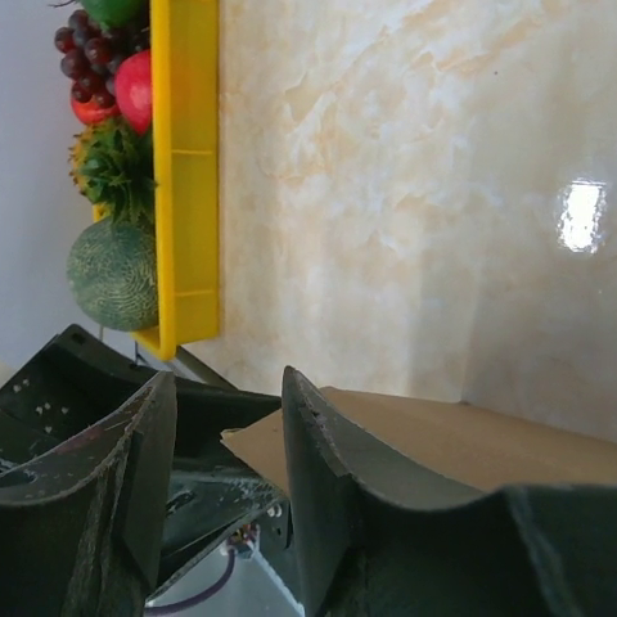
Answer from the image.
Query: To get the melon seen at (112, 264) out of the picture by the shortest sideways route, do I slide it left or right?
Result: Left
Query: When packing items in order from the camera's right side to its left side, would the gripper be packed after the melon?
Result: No
